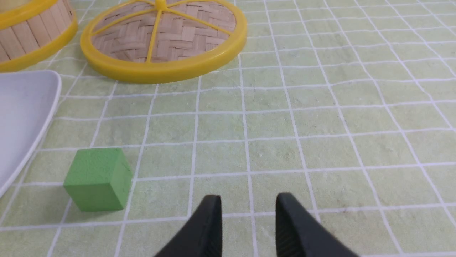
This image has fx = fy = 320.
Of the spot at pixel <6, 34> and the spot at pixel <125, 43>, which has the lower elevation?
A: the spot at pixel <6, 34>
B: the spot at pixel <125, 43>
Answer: B
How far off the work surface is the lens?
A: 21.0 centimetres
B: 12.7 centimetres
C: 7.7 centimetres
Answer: A
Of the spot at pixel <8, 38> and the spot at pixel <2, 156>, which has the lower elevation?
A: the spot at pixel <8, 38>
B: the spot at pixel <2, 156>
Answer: B
